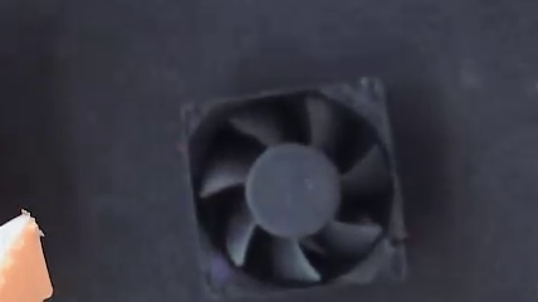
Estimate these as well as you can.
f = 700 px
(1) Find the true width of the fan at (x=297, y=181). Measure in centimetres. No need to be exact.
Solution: That'd be about 9 cm.
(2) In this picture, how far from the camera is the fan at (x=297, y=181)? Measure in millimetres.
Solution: Looks like 310 mm.
